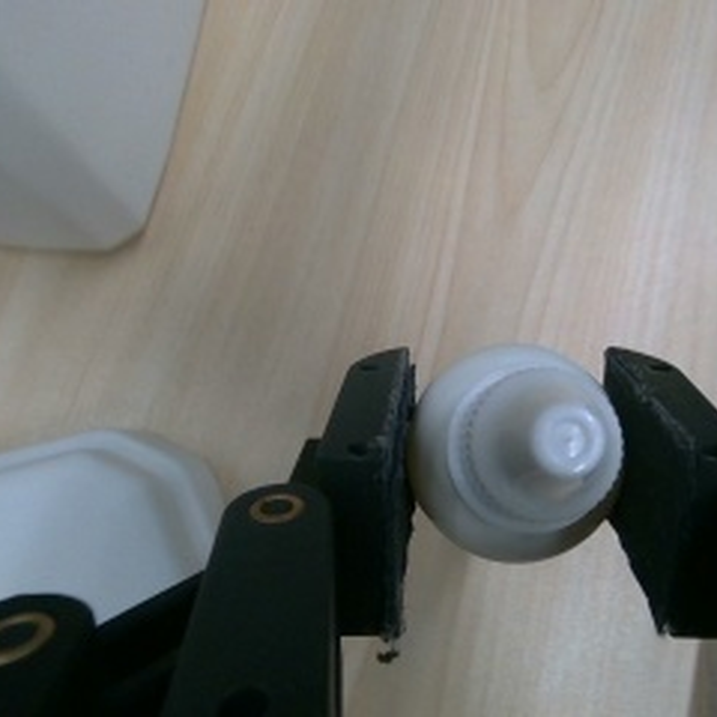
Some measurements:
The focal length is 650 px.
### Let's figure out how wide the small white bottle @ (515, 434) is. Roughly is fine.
around 28 mm

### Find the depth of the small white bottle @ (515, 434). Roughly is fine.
around 80 mm

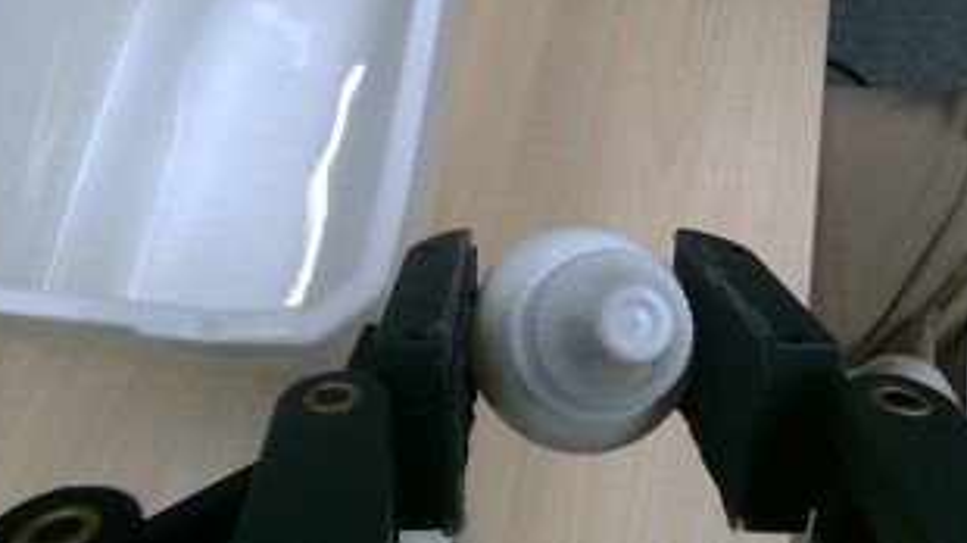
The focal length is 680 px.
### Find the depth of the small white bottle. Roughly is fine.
around 80 mm

